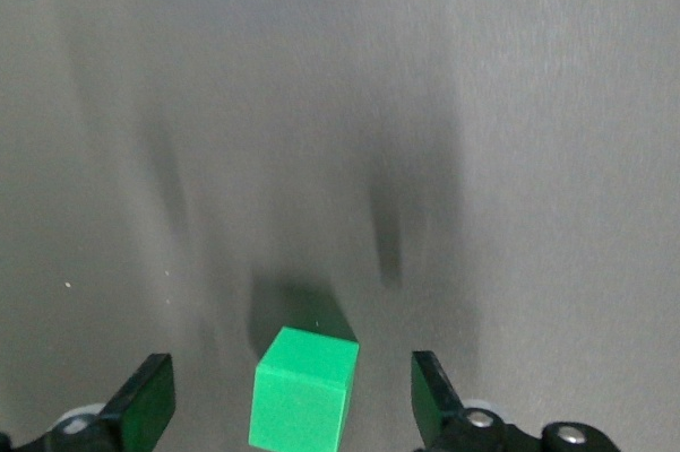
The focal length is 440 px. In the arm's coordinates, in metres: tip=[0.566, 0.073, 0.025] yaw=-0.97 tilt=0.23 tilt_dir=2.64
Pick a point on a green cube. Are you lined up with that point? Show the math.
Green cube: pixel (303, 397)
Spot straight below the gripper: (293, 384)
Offset right in the image ≈ 0.005 m
Offset up in the image ≈ -0.001 m
Image right, in the arm's axes = (cos(yaw), sin(yaw)) = (cos(-0.97), sin(-0.97)) = (0.565, -0.825)
Image up, in the arm's axes = (-sin(yaw), cos(yaw)) = (0.825, 0.565)
Move = offset right * image right + offset up * image up = 0.005 * (0.565, -0.825) + (-0.001) * (0.825, 0.565) = (0.002, -0.005) m
Target = tip + move = (0.566, 0.073) + (0.002, -0.005) = (0.568, 0.068) m
Distance to move = sqrt(0.002^2 + (-0.005)^2) = 0.005 m
Lined up (within 0.02 m)? 0.005 < 0.02, so yes
